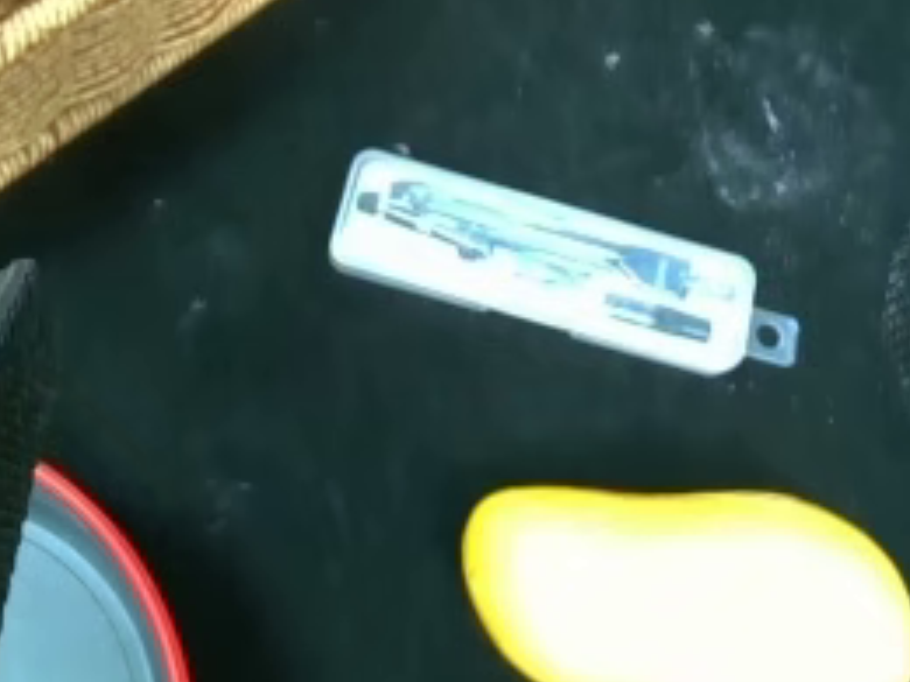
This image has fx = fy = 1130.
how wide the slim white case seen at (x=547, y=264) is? I'd estimate 3.7 cm.
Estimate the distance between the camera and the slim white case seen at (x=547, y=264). Somewhere near 33.2 cm.
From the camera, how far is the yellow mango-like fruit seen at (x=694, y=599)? Approximately 27.7 cm.
